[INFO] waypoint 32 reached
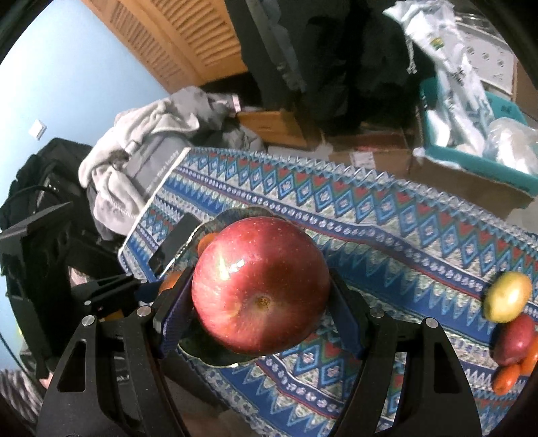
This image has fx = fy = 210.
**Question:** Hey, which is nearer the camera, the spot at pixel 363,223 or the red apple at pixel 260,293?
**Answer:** The red apple at pixel 260,293

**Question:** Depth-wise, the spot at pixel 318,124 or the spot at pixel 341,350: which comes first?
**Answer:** The spot at pixel 341,350

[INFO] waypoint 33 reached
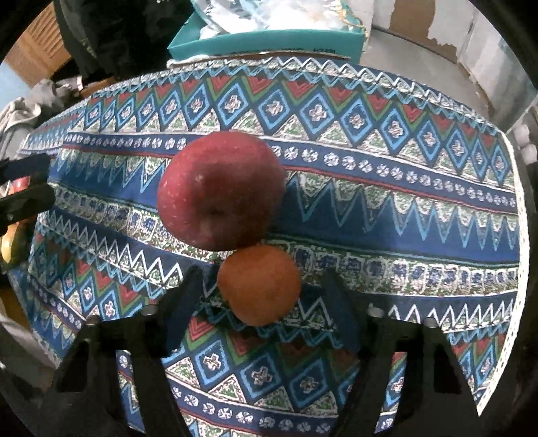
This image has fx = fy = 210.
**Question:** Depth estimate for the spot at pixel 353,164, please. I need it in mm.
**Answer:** Around 145 mm

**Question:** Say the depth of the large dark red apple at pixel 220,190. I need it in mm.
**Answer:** Around 92 mm

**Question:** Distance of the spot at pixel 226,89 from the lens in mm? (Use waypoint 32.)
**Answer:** Around 894 mm

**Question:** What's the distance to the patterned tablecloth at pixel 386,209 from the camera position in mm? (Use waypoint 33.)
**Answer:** Around 134 mm

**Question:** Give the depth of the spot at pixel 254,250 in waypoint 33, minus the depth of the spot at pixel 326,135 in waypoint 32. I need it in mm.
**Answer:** -718 mm

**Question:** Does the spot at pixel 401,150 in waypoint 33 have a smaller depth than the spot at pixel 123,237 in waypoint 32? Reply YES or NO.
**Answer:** YES

